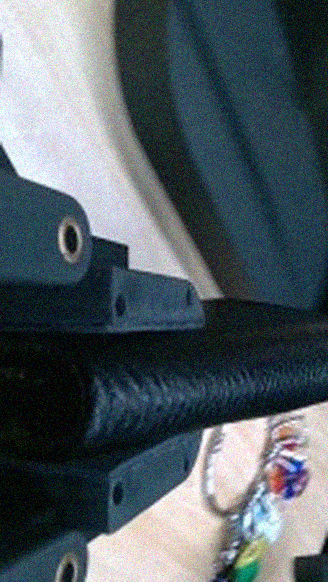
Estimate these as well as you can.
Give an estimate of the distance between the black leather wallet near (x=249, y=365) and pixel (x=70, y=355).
It comes to 1.9 inches.

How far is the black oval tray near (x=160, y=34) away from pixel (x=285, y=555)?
Estimated: 17.0 inches.

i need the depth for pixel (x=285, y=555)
Approximately 18.7 inches.

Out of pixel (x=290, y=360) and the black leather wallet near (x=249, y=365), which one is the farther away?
Farther: pixel (x=290, y=360)

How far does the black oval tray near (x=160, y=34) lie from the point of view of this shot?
The black oval tray near (x=160, y=34) sits about 8.9 inches away.

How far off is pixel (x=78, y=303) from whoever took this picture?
3.0 inches.

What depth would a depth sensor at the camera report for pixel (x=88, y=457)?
Approximately 3.1 inches.

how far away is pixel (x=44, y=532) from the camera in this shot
Depth: 2.7 inches.

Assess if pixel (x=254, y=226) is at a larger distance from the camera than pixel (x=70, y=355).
yep

